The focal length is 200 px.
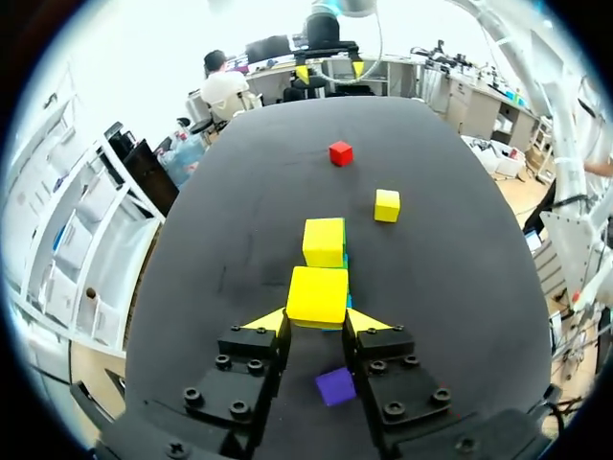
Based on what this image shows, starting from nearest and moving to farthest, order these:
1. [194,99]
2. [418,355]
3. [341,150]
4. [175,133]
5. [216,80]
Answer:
[418,355] < [341,150] < [216,80] < [175,133] < [194,99]

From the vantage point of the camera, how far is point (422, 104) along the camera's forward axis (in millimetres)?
511

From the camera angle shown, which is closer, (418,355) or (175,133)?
(418,355)

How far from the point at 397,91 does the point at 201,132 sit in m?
2.560

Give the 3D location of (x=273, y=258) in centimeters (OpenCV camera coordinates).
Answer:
(-5.4, 3.1, 25.3)

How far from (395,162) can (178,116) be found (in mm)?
2689

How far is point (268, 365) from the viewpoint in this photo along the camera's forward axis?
6.5 cm

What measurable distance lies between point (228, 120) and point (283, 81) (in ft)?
3.397

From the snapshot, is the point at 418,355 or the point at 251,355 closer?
the point at 251,355

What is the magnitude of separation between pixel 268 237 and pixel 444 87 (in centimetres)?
270.4

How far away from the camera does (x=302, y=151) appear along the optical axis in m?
0.388

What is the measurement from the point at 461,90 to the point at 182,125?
276.0cm

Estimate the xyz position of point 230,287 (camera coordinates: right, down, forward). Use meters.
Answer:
(-0.109, 0.068, 0.235)

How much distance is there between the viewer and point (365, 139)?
392mm

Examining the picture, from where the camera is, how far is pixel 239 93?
146.3 centimetres

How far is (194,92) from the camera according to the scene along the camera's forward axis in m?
1.758

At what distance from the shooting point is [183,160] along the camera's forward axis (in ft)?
5.094

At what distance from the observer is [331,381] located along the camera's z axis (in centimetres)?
14.1

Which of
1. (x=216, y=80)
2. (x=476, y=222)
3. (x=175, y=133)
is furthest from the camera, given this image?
(x=175, y=133)

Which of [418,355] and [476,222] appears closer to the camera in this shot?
[418,355]

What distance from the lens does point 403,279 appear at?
21.6cm

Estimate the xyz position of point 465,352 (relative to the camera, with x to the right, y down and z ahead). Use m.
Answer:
(0.170, 0.133, 0.151)

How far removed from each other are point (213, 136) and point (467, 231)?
2585mm
